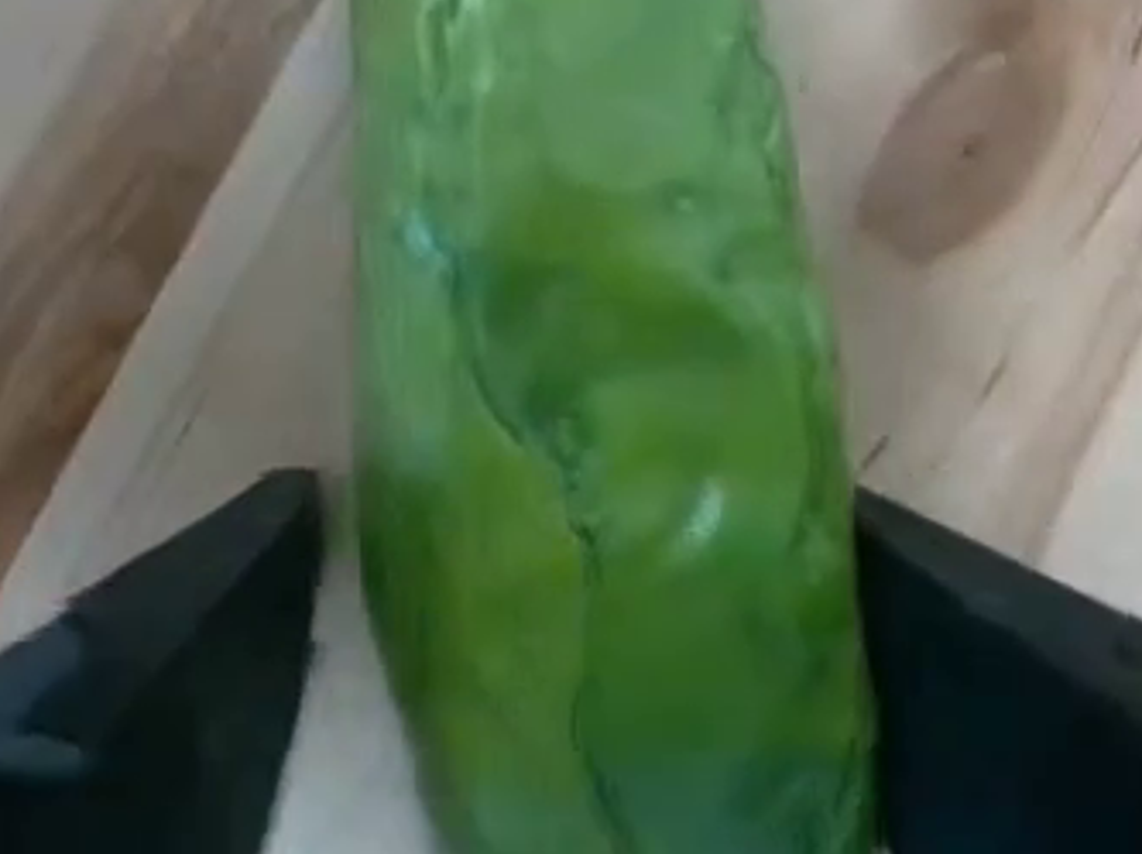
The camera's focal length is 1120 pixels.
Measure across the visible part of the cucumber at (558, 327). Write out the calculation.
True span ≈ 3.5 cm
Edges: (359, 347), (819, 303)
Span in the image = √((819 - 359)² + (347 - 303)²) = 462 px
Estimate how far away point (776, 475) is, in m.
0.08
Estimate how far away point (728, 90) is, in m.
0.08
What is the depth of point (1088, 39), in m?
0.12
